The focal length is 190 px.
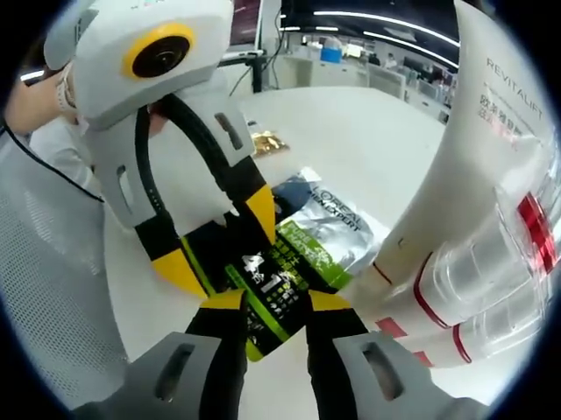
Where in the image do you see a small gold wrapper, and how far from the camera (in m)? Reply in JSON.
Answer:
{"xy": [267, 143], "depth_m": 0.260}

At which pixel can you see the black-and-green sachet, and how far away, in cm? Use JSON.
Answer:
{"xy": [276, 284], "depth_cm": 12.7}

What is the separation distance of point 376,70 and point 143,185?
208.4 centimetres

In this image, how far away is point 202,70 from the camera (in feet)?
0.22

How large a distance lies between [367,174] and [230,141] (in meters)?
0.19

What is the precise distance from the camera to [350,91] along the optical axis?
584 mm

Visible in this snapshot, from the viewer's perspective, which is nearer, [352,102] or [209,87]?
[209,87]

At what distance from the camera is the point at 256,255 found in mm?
142

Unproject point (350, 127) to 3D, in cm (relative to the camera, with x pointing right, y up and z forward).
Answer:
(14.3, 16.6, 32.2)

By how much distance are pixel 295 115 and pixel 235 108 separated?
277mm

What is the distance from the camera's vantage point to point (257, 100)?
0.42 metres

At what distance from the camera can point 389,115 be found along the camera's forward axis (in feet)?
1.39

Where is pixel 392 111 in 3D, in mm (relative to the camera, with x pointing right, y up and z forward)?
(382, 333, 469)

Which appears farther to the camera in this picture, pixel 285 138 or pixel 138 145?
pixel 285 138

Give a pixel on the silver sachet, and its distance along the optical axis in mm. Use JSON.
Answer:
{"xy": [337, 223], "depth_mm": 164}

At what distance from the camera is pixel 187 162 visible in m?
0.23

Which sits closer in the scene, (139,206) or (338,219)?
(139,206)

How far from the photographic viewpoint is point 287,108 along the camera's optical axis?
37.4 centimetres

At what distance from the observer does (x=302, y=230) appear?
0.16 metres

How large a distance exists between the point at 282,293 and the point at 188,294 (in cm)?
7.2
